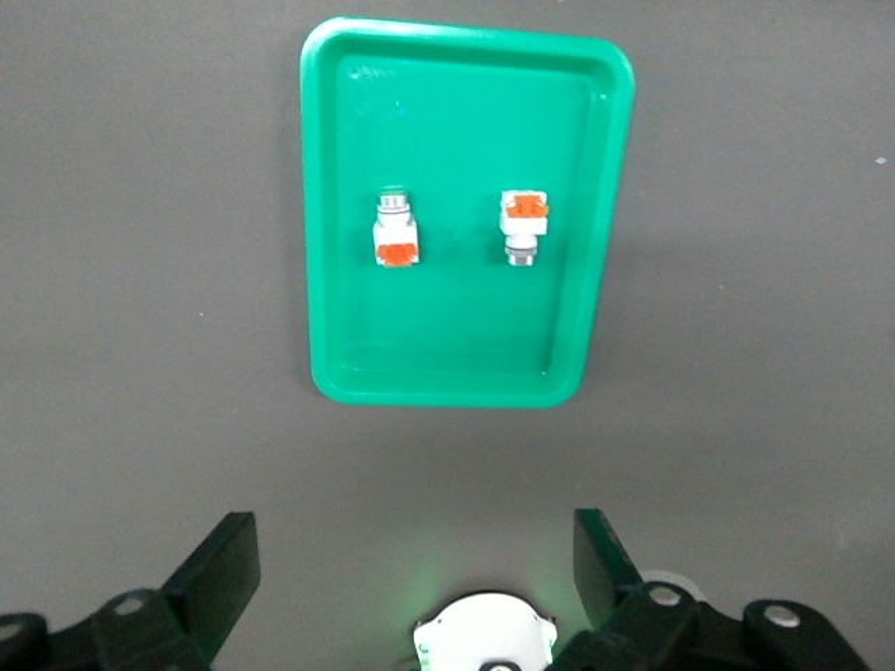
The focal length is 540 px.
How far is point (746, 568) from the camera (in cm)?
70.3
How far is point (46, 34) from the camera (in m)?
0.414
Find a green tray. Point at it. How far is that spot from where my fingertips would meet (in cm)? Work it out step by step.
Where the fingertips would meet: pixel (417, 546), depth ≈ 16.4 cm
Green tray: pixel (452, 115), depth ≈ 45.9 cm
Ahead = object depth − fingertip depth = 45.9 − 16.4 = 29.5 cm
Right of the fingertips ≈ 1.1 cm
Down from the fingertips ≈ -25.4 cm
Distance = √(ahead² + right² + down²) = √(29.5² + 1.1² + (-25.4)²) = 38.9 cm
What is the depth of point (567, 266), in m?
0.516
